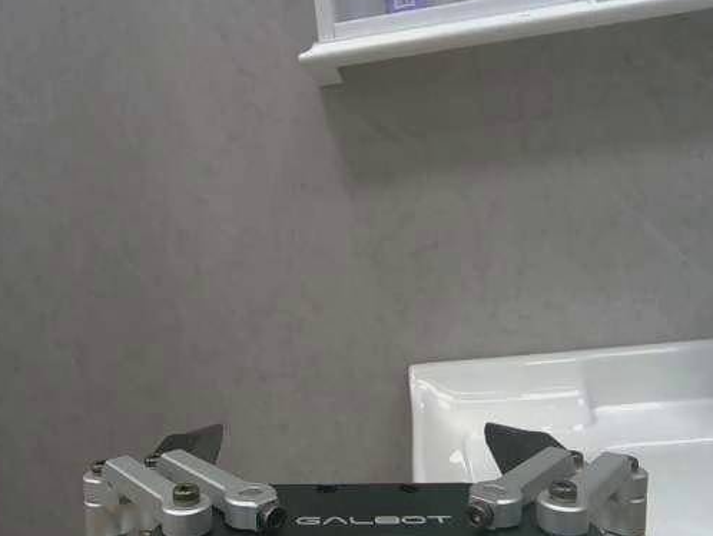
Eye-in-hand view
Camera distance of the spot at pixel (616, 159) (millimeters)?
686 millimeters
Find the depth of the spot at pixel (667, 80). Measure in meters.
0.670 meters
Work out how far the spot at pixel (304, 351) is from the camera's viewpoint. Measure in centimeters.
74.0 centimeters
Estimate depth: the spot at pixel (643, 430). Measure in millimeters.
640 millimeters
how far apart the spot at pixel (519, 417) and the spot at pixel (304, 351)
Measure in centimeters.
27.8 centimeters
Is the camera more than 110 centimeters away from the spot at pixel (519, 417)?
no
